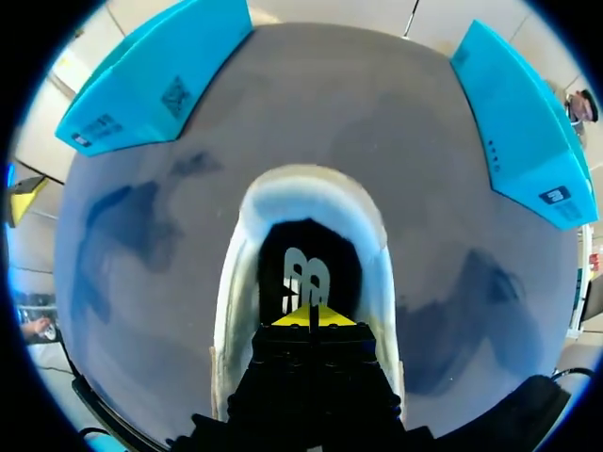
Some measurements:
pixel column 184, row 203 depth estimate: 17.5 cm.
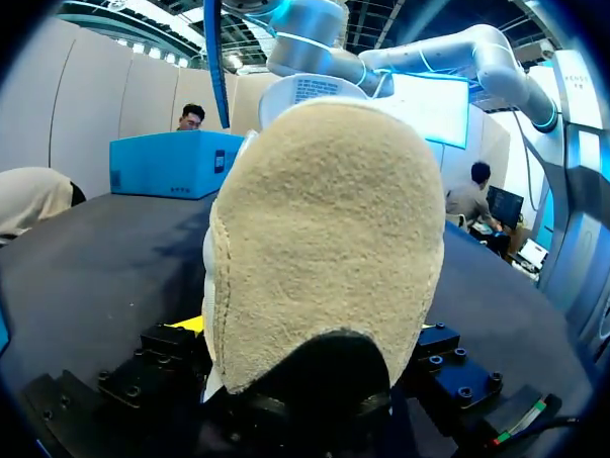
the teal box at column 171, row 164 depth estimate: 36.2 cm.
